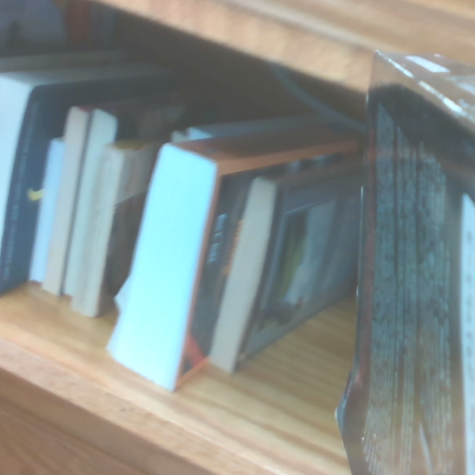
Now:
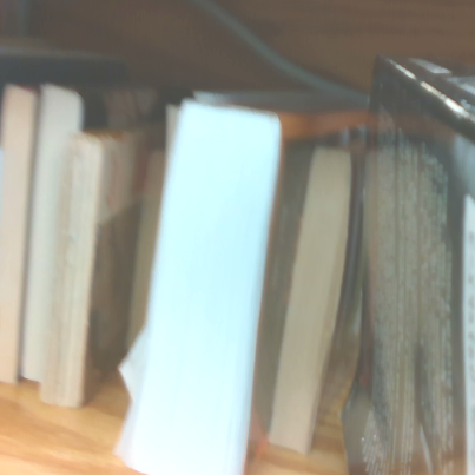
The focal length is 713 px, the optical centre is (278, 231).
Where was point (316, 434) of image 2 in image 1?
[240, 362]
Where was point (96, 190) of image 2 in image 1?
[118, 182]
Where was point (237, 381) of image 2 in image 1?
[178, 317]
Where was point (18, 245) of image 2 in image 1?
[68, 209]
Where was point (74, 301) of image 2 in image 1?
[98, 250]
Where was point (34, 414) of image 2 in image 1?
[65, 317]
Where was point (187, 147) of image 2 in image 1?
[162, 174]
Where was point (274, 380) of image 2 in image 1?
[212, 320]
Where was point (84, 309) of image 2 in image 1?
[103, 256]
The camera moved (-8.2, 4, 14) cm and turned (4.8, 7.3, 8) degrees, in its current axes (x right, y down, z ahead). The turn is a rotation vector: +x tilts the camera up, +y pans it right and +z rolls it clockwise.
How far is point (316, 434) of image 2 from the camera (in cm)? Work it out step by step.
Match in image 1: (240, 362)
Lens distortion: small
Corrected for the turn = (240, 362) rotated by (-4.8, -7.3, -8) degrees = (170, 438)
Disparity in x = 170 - 316 = -146 px
Pixels from centre = 170 - 278 = -108 px
Depth = (focal length · move right - pixels from centre · move ahead) / disparity = (713 · (-8.2) - (-108) · 14) / (-146) = (-5846.6 - (-1512)) / (-146) = -4334.6 / (-146) = 29.7 cm
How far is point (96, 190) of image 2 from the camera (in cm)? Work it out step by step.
Match in image 1: (118, 182)
Lens distortion: small
Corrected for the turn = (118, 182) rotated by (-4.8, -7.3, -8) degrees = (18, 271)
Disparity in y = 271 - 190 = 81 px
Pixels from centre = 271 - 231 = 40 px
Depth = (focal length · move down - pixels from centre · move ahead) / disparity = (713 · 4 - 40 · 14) / 81 = (2852 - 560) / 81 = 2292 / 81 = 28.3 cm
